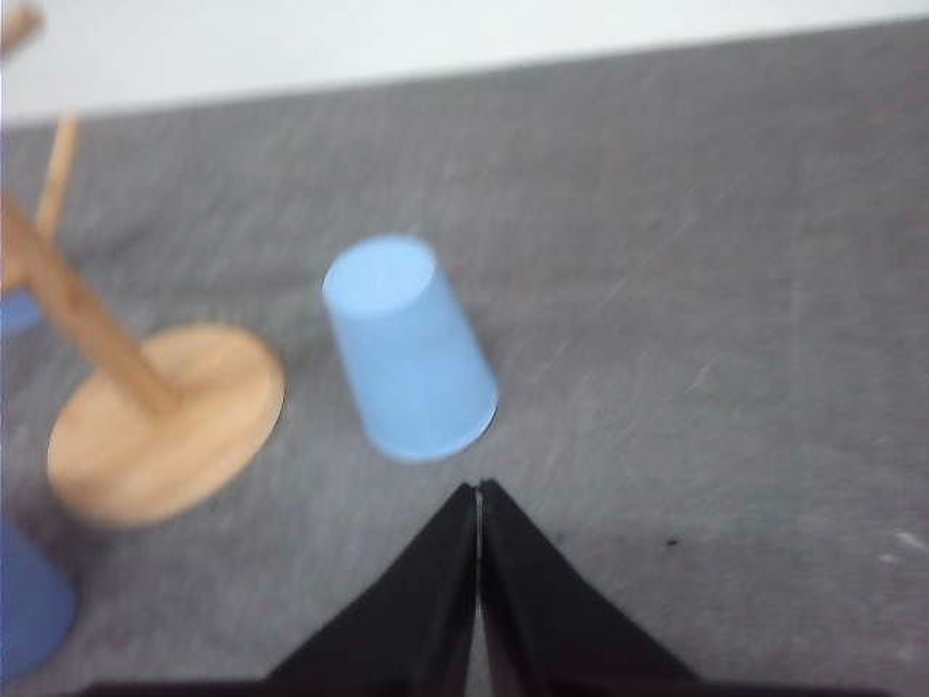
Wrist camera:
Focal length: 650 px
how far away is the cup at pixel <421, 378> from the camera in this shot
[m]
Approx. 0.333 m.
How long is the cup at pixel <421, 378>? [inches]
Approx. 4.9 in.
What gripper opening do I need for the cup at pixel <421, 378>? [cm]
Approx. 6.8 cm.
